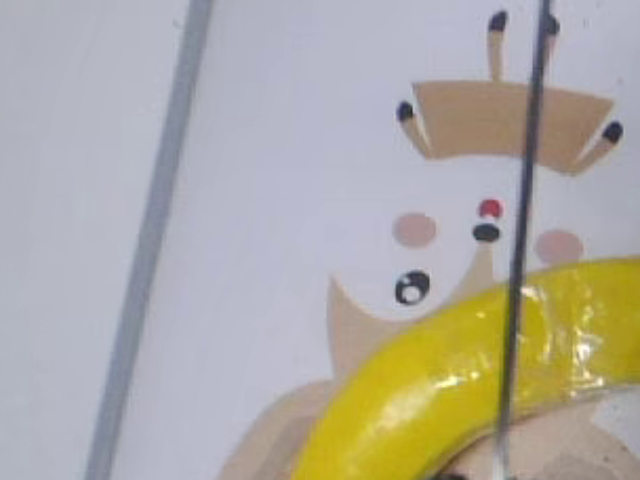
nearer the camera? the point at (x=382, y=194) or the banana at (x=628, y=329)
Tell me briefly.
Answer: Looks like the banana at (x=628, y=329).
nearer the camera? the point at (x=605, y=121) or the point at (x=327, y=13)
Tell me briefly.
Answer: Looks like the point at (x=605, y=121).
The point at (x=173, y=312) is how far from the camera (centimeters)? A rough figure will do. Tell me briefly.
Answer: Roughly 34 cm from the viewpoint.
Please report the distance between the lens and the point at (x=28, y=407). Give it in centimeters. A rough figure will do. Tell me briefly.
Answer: Somewhere near 35 cm.
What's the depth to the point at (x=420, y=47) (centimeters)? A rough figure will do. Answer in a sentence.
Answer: It's roughly 34 cm from the lens.
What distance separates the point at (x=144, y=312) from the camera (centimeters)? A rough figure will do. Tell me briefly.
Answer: About 34 cm.
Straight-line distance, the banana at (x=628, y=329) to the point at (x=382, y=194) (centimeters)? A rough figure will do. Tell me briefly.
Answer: Approximately 10 cm.
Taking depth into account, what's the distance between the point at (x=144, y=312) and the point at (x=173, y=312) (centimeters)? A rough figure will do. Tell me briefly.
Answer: Close to 1 cm.
